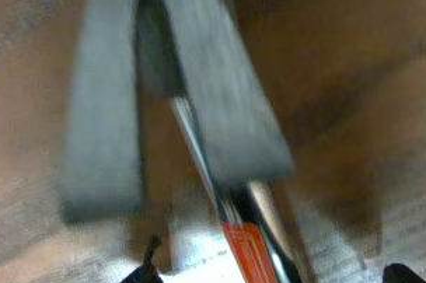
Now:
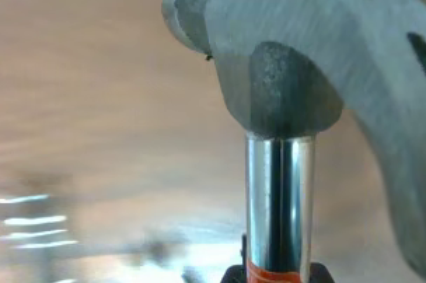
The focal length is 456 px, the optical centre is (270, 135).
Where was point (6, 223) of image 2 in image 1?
out of view
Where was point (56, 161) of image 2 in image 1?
out of view
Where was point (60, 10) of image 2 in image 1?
out of view
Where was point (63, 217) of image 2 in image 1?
out of view
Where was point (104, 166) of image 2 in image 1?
out of view
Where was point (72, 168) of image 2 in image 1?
out of view
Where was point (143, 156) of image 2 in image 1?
out of view
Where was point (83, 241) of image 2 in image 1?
out of view
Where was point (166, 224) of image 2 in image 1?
out of view
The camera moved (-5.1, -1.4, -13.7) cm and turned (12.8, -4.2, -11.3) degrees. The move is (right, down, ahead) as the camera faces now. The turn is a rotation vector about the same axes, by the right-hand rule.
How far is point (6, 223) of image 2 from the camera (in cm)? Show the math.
In image 1: out of view, so can't triangulate
Estimated depth ≈ 24.9 cm
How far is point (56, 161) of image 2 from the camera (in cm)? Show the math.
In image 1: out of view, so can't triangulate
Estimated depth ≈ 24.4 cm
